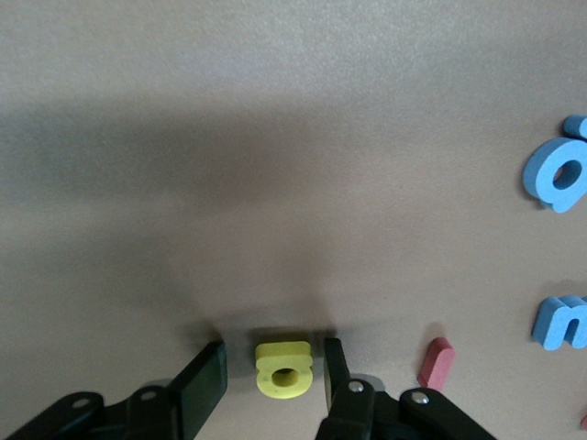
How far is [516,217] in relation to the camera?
0.474 ft

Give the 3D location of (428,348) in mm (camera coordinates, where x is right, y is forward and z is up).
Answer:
(62, 166, -58)

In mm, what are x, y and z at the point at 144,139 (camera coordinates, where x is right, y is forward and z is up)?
(-51, 118, 28)

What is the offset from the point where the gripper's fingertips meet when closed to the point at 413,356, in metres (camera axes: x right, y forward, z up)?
(0.065, 0.002, 0.000)

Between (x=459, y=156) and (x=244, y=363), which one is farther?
(x=244, y=363)

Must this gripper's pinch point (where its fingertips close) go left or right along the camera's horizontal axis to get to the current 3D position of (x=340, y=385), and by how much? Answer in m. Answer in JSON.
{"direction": "right", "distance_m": 0.025}

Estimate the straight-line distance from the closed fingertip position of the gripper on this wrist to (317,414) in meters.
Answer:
0.039

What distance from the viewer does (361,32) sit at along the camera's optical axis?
0.370ft

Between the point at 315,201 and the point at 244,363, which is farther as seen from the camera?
the point at 244,363

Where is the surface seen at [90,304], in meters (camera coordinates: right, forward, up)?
(-0.081, 0.138, -0.032)

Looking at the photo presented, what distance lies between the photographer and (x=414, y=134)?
0.416ft

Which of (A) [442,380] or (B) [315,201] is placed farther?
(A) [442,380]

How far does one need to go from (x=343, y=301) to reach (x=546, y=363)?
116 millimetres

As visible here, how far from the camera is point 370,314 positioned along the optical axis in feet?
0.507

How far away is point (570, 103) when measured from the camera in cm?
12.9

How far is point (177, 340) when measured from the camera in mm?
149

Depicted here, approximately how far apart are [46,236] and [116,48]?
0.231ft

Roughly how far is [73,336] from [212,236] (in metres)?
0.072

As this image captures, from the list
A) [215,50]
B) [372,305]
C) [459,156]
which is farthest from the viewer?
[372,305]

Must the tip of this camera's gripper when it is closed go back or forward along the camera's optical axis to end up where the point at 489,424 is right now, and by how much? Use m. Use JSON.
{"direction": "forward", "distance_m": 0.027}

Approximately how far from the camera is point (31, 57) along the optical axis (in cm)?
10.6

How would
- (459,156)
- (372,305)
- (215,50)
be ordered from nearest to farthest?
(215,50) → (459,156) → (372,305)

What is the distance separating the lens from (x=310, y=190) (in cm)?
13.1

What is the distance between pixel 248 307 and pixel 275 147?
6.7 centimetres

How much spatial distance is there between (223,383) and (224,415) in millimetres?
22

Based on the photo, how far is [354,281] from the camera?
14.7 centimetres
